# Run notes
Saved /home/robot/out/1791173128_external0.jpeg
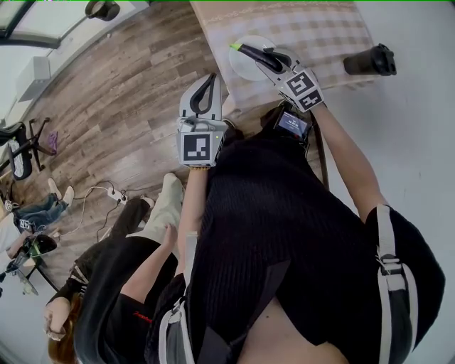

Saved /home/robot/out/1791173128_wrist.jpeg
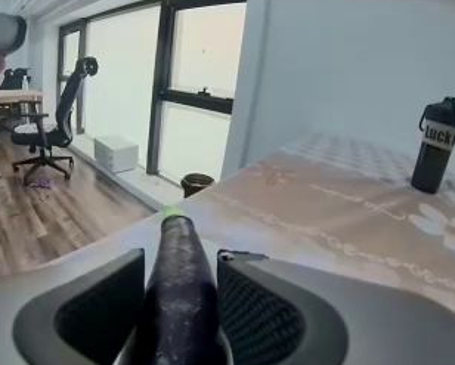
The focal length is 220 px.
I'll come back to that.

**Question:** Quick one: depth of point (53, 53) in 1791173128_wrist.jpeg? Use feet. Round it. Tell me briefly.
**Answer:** 9 ft from the camera.

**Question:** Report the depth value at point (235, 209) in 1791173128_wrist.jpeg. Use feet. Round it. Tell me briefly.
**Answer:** About 1 ft from the camera.

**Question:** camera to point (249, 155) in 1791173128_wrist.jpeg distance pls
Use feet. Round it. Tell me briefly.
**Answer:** Estimated at 4 ft.

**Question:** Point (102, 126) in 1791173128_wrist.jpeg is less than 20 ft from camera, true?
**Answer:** Yes

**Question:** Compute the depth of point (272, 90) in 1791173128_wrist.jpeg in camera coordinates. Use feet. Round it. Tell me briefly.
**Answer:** Approximately 4 ft.

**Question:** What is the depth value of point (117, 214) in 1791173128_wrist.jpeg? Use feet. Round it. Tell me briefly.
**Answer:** It's about 5 ft away.

